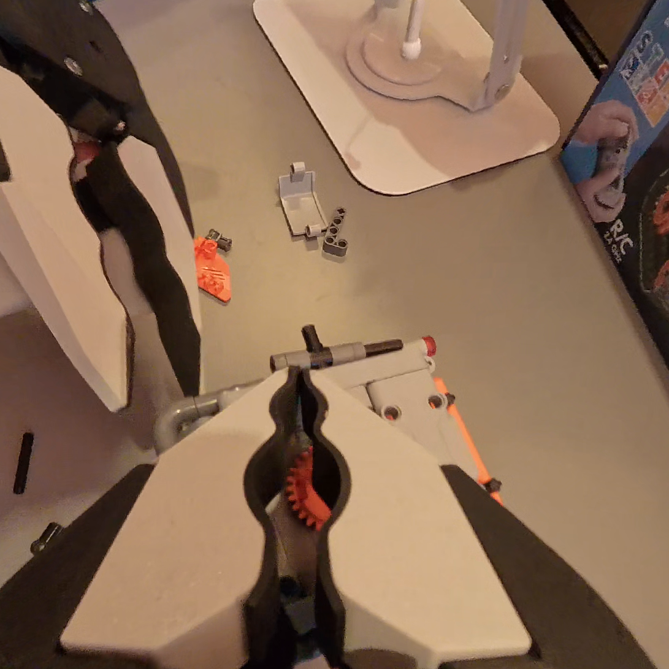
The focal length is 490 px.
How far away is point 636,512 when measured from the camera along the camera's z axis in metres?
0.26

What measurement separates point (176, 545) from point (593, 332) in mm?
312

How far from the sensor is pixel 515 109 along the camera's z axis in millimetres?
414

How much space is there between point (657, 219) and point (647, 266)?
27 mm

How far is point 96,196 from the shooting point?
187mm

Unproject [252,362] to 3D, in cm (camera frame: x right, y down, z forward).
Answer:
(-4.9, 1.9, 27.9)

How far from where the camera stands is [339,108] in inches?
15.37

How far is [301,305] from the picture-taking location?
0.30 m

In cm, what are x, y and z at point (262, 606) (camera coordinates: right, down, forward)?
(-1.1, 4.0, 6.5)

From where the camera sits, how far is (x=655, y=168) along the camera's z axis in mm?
317

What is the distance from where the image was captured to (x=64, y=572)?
0.06 metres

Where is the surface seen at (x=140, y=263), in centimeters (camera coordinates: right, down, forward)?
(-7.2, -2.3, 18.1)

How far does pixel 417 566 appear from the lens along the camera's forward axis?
0.07 m

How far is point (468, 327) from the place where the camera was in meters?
0.31
